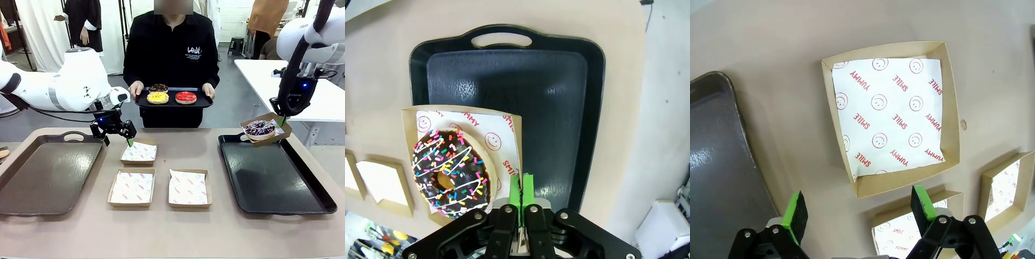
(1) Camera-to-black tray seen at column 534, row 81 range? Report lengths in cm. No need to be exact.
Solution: 28 centimeters
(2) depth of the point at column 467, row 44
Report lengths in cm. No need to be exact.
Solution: 25 centimeters
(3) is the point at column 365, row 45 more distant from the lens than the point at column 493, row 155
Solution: yes
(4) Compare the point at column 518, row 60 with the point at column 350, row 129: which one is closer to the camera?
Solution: the point at column 518, row 60
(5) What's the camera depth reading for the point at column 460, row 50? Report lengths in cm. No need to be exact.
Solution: 27 centimeters
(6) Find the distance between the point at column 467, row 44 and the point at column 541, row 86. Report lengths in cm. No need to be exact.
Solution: 13 centimeters
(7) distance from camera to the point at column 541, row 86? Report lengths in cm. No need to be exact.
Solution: 28 centimeters
